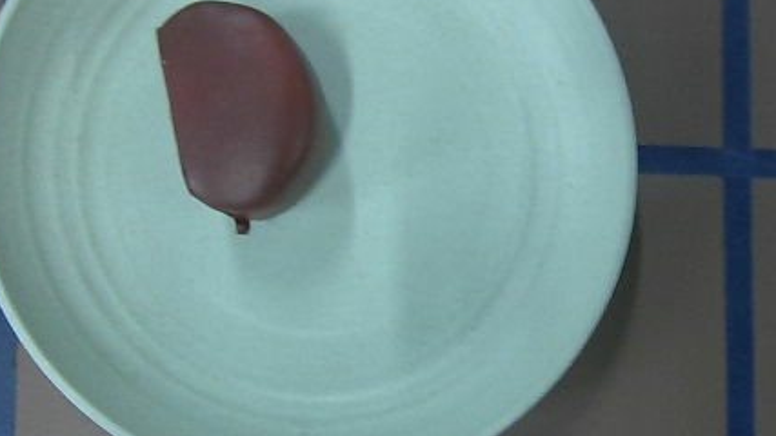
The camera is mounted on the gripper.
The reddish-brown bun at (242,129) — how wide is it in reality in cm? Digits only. 4.1
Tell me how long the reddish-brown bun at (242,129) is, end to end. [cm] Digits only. 6.1
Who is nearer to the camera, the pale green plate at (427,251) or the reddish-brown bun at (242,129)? reddish-brown bun
